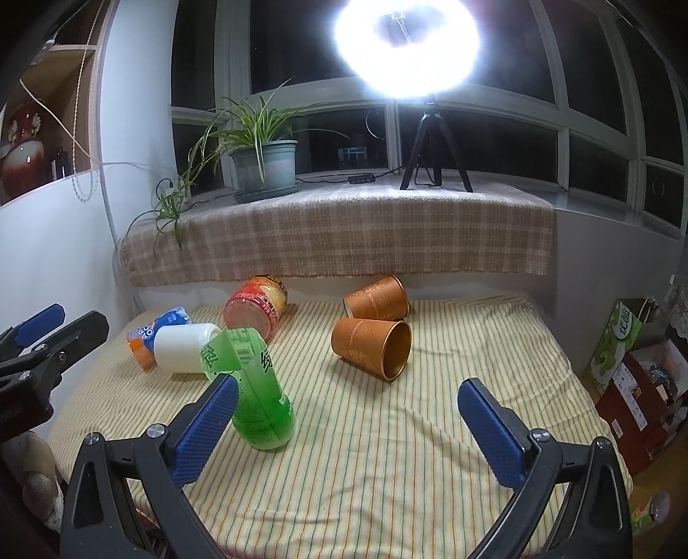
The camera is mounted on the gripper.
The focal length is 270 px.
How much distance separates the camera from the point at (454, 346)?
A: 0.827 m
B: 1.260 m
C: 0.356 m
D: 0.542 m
C
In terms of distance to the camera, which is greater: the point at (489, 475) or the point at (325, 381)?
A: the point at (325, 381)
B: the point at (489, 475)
A
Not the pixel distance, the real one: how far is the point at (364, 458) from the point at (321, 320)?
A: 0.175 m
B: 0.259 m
B
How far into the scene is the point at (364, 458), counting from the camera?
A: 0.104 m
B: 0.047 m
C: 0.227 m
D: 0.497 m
C
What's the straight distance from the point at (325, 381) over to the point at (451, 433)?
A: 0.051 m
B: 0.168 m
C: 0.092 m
B
